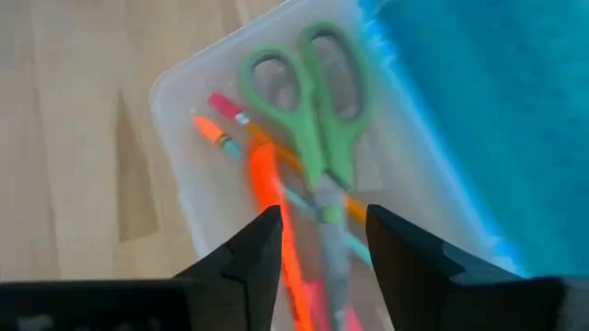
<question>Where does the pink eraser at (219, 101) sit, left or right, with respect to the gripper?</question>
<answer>Looks like left.</answer>
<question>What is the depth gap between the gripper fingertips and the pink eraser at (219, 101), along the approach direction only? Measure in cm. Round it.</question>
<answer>11 cm more.</answer>
